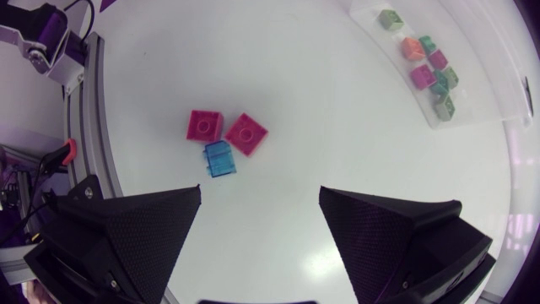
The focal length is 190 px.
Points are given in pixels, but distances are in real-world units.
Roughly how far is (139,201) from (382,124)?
9.76 inches

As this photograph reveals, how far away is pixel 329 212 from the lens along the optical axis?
0.094m

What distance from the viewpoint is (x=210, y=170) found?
172 millimetres

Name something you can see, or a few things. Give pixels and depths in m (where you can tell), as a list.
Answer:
- pink brick (422,77)
- blue brick (220,159): 0.175 m

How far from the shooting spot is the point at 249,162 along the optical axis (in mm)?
202

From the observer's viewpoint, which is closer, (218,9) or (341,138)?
(341,138)

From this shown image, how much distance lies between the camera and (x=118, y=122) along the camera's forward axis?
0.215 m

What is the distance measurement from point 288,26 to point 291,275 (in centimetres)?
31.6

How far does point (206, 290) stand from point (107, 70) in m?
0.367

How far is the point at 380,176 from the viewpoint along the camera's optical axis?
0.642 ft

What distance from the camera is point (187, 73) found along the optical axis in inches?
8.70

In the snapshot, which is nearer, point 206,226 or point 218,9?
point 206,226

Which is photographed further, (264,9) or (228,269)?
(264,9)

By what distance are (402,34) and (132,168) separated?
0.390 m

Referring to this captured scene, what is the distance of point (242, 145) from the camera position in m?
0.187

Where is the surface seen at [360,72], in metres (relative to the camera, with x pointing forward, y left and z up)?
(0.216, -0.128, 0.092)

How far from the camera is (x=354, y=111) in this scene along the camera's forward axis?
0.208m

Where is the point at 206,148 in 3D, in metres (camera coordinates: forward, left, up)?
(0.176, 0.053, -0.006)
